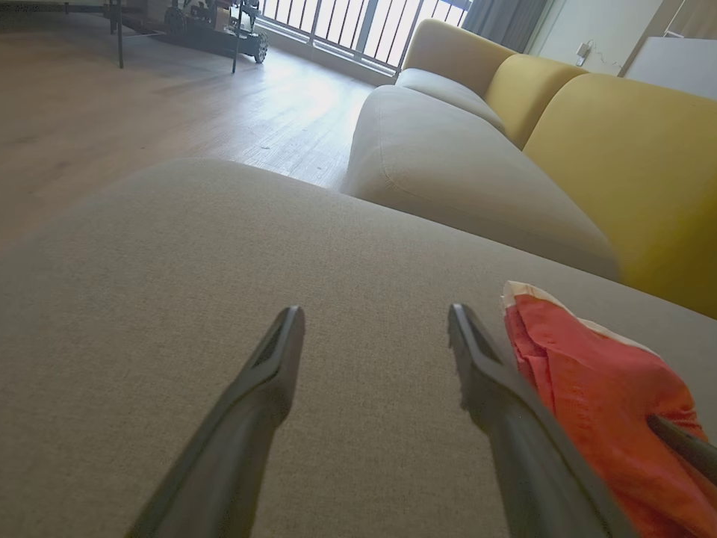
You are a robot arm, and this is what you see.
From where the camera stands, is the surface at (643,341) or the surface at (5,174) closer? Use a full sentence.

From the camera's viewpoint, the closer of the surface at (643,341) and the surface at (5,174) is the surface at (643,341).

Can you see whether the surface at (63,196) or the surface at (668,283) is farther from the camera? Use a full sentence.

Comparing how far the surface at (63,196) and the surface at (668,283) are from the camera, the farther is the surface at (63,196).

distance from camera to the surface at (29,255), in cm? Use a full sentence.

Judging by eye, the surface at (29,255) is 25.8 centimetres from the camera.

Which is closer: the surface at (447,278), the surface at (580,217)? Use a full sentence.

Between the surface at (580,217) and the surface at (447,278), the nearer to the camera turns out to be the surface at (447,278).

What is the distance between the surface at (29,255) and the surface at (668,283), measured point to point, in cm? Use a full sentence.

Going straight from the surface at (29,255) to the surface at (668,283) covers 93.5 centimetres.

